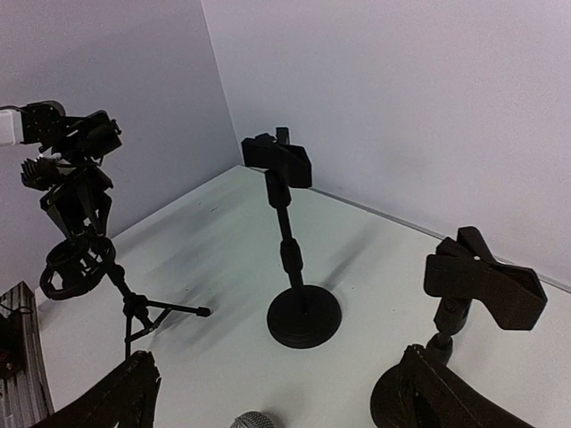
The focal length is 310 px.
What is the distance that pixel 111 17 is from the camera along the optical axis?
557 millimetres

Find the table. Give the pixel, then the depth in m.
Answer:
[224, 358], 0.405 m

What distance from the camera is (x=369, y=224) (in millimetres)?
587

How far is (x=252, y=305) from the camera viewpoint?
18.90 inches

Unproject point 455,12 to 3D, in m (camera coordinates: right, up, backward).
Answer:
(0.246, 0.282, -0.316)

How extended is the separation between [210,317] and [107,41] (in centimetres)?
66.3

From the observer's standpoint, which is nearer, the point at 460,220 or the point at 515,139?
the point at 515,139

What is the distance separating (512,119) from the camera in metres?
0.338

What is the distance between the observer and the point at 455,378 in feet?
0.223

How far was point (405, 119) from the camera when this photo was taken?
0.482 meters

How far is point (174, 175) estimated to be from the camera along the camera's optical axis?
825 millimetres

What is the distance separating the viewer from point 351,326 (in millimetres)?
410

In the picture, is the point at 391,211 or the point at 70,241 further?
the point at 391,211

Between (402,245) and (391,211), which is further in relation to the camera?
(391,211)

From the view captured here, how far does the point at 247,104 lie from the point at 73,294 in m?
0.670

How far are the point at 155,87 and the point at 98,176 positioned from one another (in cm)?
43.0

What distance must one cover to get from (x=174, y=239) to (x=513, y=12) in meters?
0.760

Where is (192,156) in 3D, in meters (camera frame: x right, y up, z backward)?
(-0.248, 0.166, -0.843)
